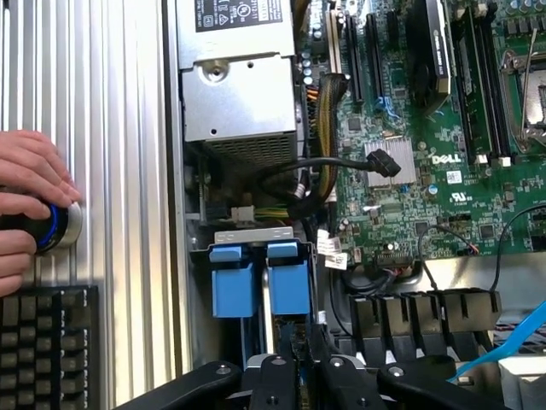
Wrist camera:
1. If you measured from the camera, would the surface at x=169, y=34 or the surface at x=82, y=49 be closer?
The surface at x=169, y=34.
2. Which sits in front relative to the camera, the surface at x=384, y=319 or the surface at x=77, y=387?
The surface at x=384, y=319.
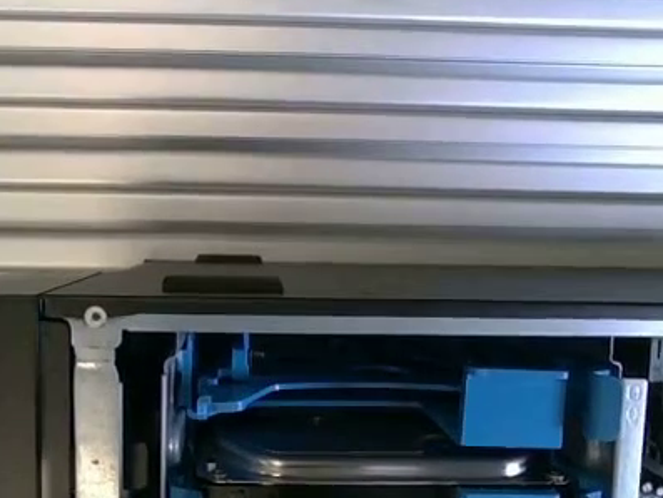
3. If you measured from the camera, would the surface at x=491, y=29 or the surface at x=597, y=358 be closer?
The surface at x=597, y=358.
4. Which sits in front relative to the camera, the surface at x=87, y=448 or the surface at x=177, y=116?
The surface at x=87, y=448.
